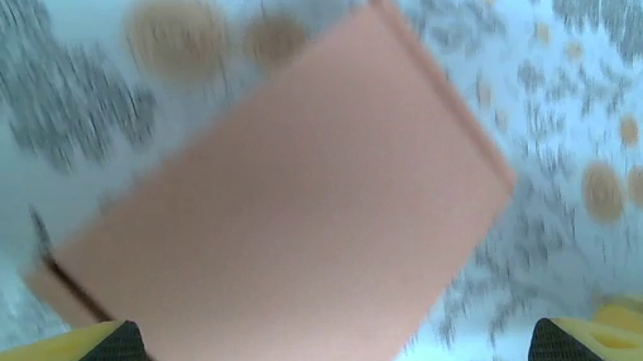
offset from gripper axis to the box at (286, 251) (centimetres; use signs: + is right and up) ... -2, -2
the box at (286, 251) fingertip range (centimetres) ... 7
